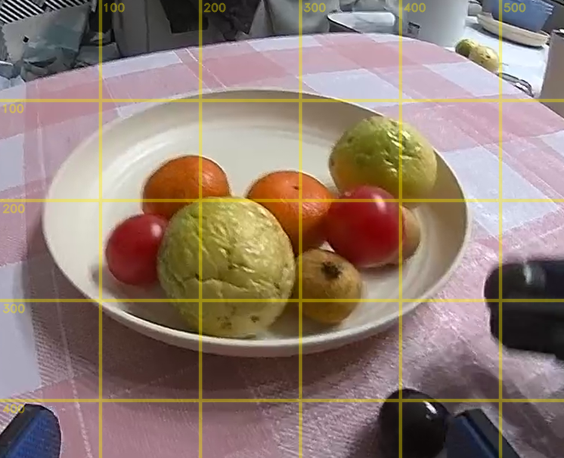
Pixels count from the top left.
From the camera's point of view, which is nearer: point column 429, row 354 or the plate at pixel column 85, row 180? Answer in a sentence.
Point column 429, row 354 is closest.
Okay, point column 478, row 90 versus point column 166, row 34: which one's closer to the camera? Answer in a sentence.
That's point column 478, row 90.
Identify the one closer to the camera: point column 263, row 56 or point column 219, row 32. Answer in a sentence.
That's point column 263, row 56.
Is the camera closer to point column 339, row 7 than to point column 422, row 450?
no
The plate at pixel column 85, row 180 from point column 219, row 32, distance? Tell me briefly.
Roughly 111.1cm.
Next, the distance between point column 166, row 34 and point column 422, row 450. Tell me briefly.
Close to 133.2cm.
